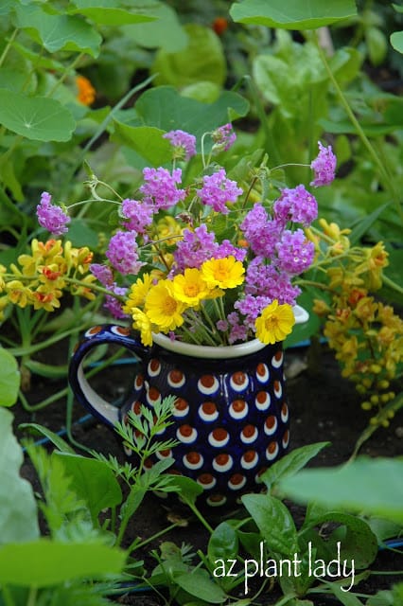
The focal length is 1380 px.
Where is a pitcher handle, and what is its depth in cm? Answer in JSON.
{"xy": [78, 368], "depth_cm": 93.5}
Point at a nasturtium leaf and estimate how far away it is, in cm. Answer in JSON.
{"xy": [187, 111], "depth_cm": 107.3}
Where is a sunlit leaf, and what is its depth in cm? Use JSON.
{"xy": [59, 30], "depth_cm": 100.7}
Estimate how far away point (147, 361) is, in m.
0.917
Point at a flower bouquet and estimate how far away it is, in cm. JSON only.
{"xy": [204, 249], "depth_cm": 85.6}
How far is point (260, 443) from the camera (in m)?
0.912
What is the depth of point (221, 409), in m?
0.896
